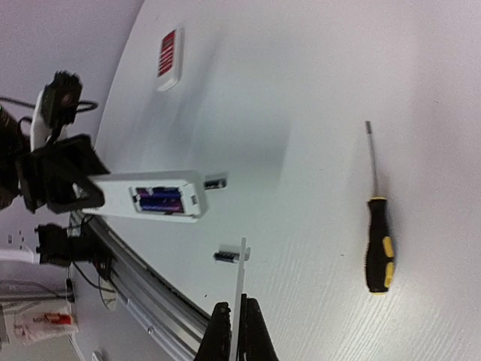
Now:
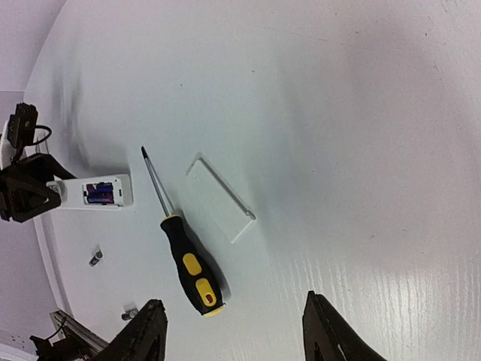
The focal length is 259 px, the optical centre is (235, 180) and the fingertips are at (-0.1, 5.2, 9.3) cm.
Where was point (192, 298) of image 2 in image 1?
[375, 277]
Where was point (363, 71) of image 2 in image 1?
out of view
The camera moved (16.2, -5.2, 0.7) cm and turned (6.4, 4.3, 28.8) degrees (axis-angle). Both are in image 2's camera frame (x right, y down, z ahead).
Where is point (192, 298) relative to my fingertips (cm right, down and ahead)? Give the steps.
In image 1: (375, 277)
Lens distortion: too large to triangulate
Depth: about 17.8 cm
Right of the camera: about -3.2 cm
Down from the camera: about 8.7 cm
Offset = (right, down, depth) - fingertips = (-3.2, 8.7, 17.8) - (-0.1, 5.2, 9.3) = (-3.1, 3.5, 8.5) cm
If I closed now, would that point be between the fingertips? no
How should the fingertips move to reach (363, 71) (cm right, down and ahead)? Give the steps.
In image 1: out of view, so can't triangulate
Depth: about 11.9 cm
Right of the camera: about 6.9 cm
Down from the camera: about -5.9 cm
Offset = (right, down, depth) - fingertips = (6.9, -5.9, 11.9) - (-0.1, 5.2, 9.3) = (7.0, -11.1, 2.6) cm
If I closed now, would that point be between the fingertips? no
